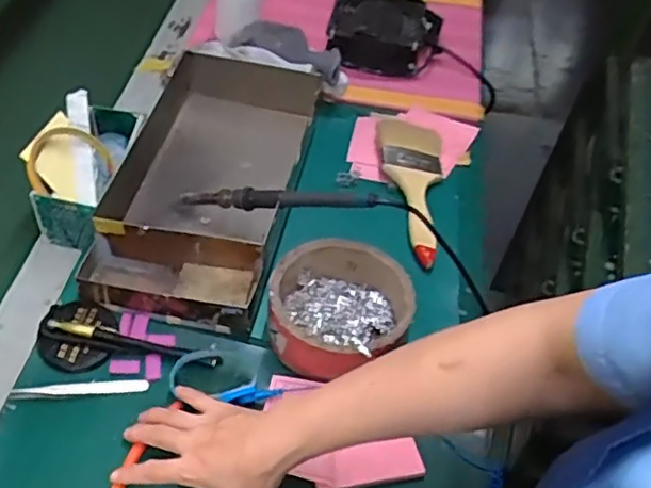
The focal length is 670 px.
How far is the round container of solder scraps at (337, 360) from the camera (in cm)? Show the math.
Edge pixels: (269, 309), (416, 309)
True size across the line of sight ≈ 13.0 cm
Size in the image = 416 - 269 = 147 px
Depth = focal length * true size / size in the image = 670 * 13.0 / 147 = 59.3 cm
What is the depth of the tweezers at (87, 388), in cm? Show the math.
Edge pixels: (8, 394), (150, 385)
True size across the line of sight ≈ 11.8 cm
Size in the image = sqrt((150 - 8)^2 + (394 - 385)^2) = 142 px
Depth = focal length * true size / size in the image = 670 * 11.8 / 142 = 55.7 cm
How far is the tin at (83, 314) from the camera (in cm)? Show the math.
Edge pixels: (40, 328), (118, 328)
True size across the line of sight ≈ 6.9 cm
Size in the image = 118 - 40 = 78 px
Depth = focal length * true size / size in the image = 670 * 6.9 / 78 = 59.3 cm
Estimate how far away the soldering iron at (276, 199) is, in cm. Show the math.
Edge pixels: (179, 201), (396, 202)
True size across the line of sight ≈ 20.4 cm
Size in the image = sqrt((396 - 179)^2 + (202 - 201)^2) = 217 px
Depth = focal length * true size / size in the image = 670 * 20.4 / 217 = 63.0 cm
